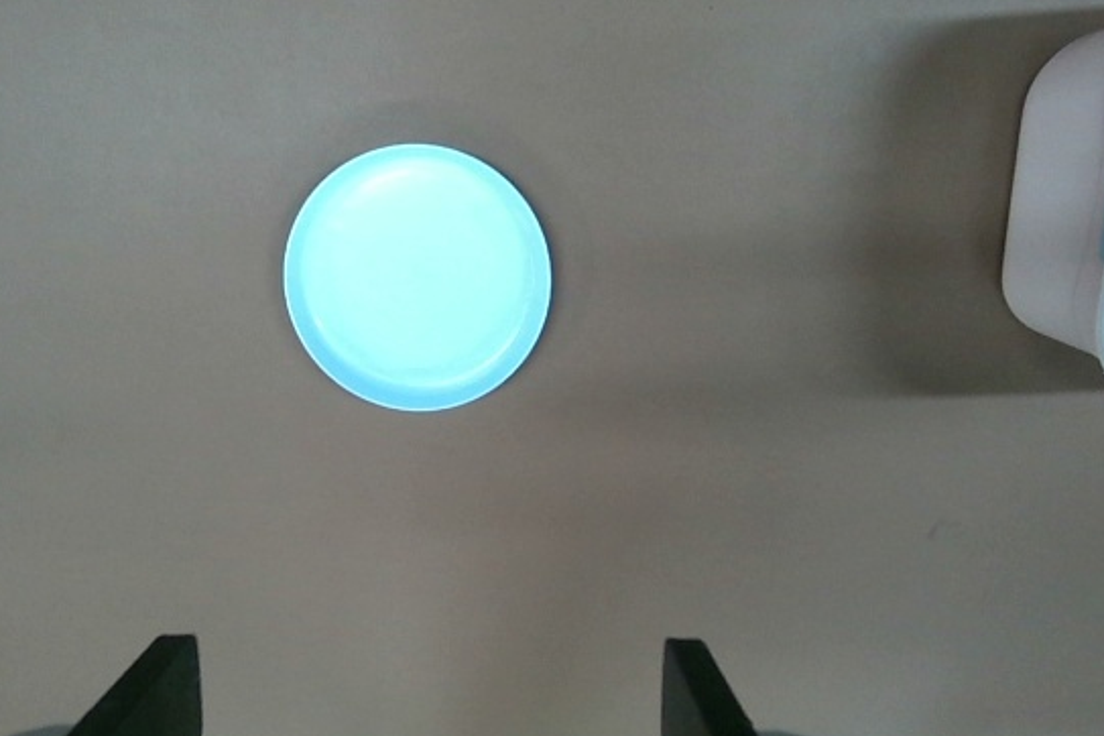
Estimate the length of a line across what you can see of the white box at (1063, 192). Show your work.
Actual size ~ 18.1 cm
Edge pixels: (1063, 49), (1063, 342)
Size in pixels = 342 - 49 = 293 px
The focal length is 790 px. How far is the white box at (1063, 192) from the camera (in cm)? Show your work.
Depth = focal length * actual size / size in pixels = 790 * 18.1 / 293 = 48.8 cm
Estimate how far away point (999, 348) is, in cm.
56.5
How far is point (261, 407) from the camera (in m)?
0.592
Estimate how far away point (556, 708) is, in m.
0.655
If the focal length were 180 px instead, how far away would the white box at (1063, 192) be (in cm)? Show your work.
Depth = focal length * actual size / size in pixels = 180 * 18.1 / 293 = 11.1 cm
